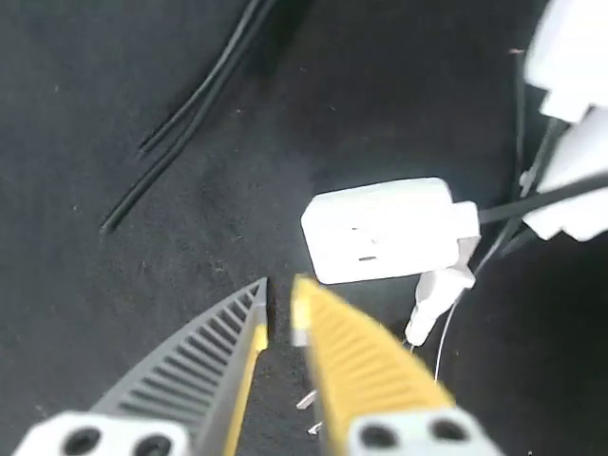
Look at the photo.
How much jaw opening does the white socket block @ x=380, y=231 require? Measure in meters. 0.03
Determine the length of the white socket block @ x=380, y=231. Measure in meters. 0.06
